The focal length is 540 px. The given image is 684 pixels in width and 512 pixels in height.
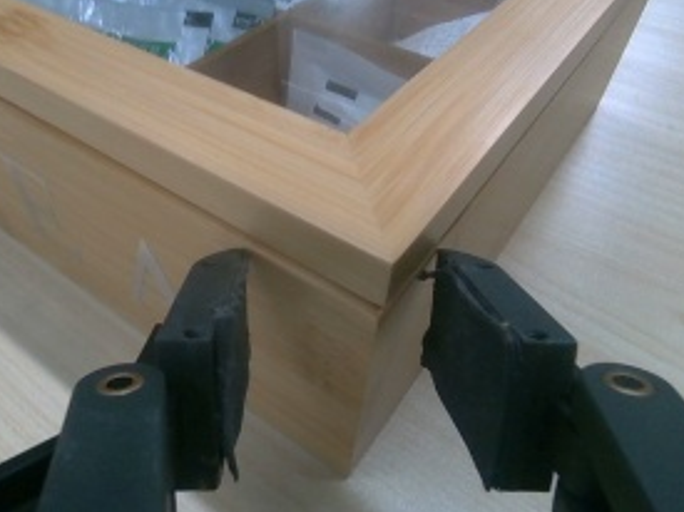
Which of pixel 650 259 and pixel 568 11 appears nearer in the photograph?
pixel 568 11

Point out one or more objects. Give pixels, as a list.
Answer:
- glass-topped lid (284, 162)

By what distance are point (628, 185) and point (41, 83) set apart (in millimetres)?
231

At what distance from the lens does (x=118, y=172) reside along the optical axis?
100mm

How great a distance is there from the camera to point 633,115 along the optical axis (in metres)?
0.28

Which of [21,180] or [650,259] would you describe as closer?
[21,180]

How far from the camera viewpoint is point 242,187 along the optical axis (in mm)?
79

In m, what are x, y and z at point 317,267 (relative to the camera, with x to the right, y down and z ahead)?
(-0.004, 0.002, 0.082)

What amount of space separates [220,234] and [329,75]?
0.290 feet

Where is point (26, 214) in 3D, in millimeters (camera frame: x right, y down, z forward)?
(-106, -14, 171)

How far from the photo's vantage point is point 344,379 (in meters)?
0.10

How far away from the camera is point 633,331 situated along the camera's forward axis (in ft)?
0.62

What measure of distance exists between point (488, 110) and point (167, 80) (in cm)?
5.7

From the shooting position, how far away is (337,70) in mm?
160

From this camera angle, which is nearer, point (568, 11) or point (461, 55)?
point (461, 55)

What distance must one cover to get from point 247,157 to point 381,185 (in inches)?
0.83

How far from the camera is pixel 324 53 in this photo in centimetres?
16.0

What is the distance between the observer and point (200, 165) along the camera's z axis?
0.08m
